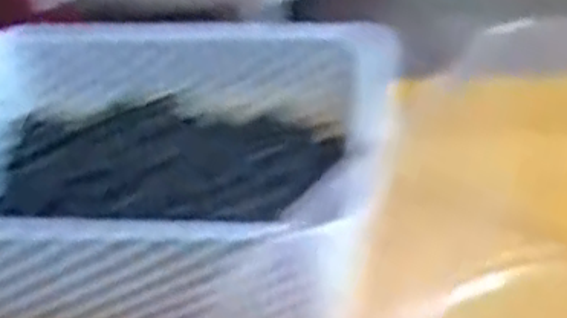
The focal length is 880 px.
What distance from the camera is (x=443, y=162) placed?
650mm

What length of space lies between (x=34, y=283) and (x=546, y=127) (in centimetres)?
37.2

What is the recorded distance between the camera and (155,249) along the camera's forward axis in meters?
0.507

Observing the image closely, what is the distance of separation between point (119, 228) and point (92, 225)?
0.73 inches

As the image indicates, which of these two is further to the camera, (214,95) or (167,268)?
(214,95)

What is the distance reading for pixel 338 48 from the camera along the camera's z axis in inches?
25.93

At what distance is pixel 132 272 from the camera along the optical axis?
527 millimetres

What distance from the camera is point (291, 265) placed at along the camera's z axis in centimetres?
52.6

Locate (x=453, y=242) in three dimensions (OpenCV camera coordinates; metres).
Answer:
(0.128, 0.063, 0.661)

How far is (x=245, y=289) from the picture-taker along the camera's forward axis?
523 mm

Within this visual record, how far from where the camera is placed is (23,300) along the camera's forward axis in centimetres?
57.2

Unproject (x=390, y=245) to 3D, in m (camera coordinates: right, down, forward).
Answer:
(0.080, 0.064, 0.656)

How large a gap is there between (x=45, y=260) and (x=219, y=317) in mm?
109

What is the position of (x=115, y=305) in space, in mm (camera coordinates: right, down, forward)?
(-102, 88, 549)

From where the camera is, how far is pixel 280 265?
51.9 centimetres

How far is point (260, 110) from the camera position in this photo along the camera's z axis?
0.680 metres

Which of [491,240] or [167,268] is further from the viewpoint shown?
[491,240]

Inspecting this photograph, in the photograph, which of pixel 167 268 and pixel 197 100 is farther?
pixel 197 100

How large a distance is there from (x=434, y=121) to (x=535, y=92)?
7.8cm

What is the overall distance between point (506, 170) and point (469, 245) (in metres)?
0.063

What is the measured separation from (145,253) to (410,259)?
229 mm
